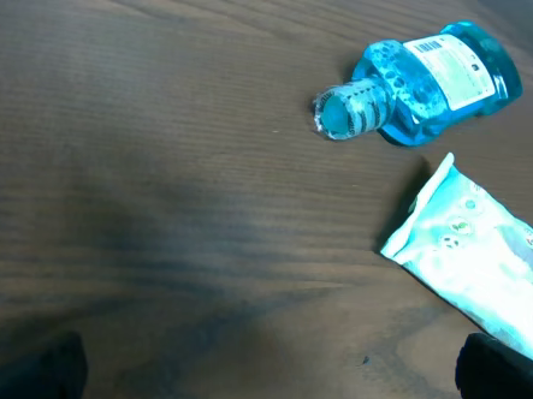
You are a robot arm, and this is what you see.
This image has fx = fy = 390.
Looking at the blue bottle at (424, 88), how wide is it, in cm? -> 6.7
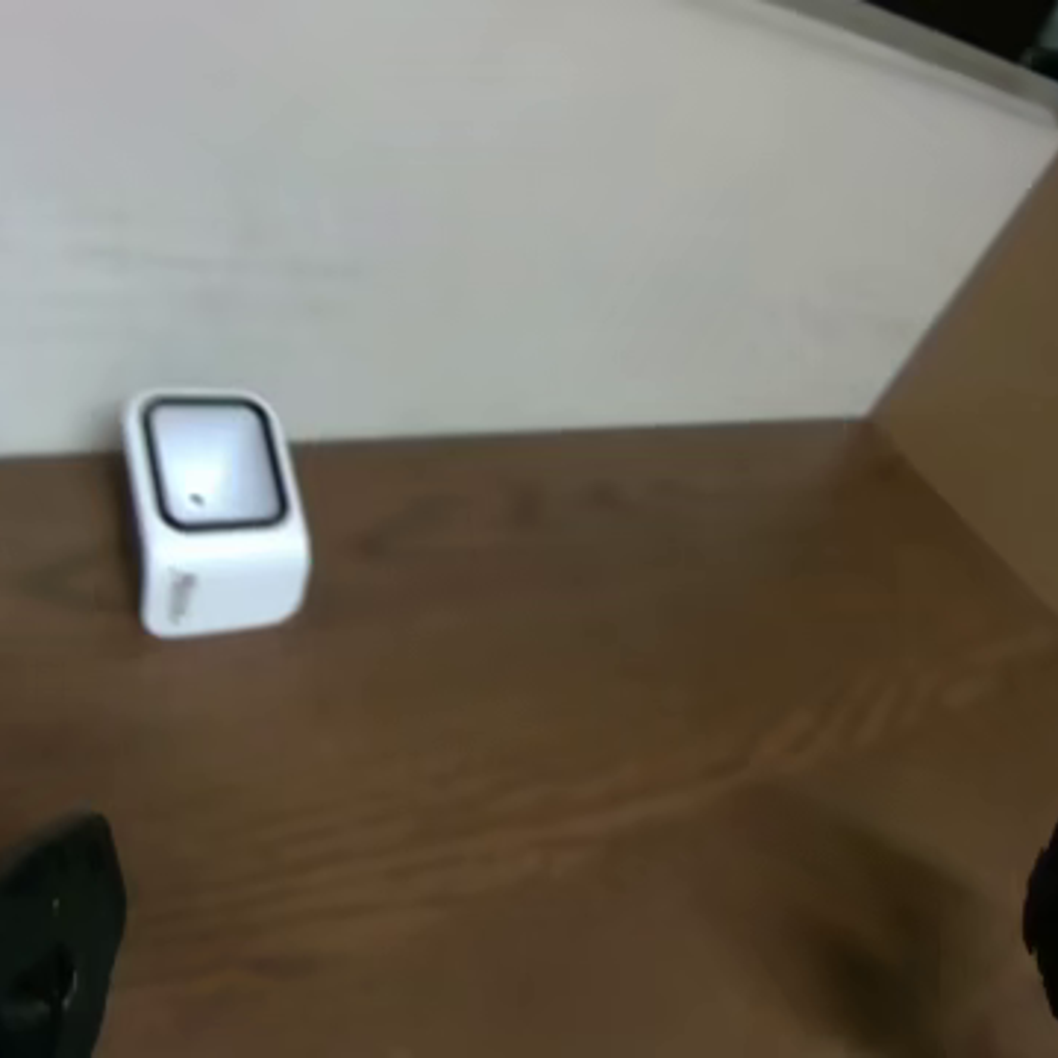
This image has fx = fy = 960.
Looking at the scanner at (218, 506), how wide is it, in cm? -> 8.6
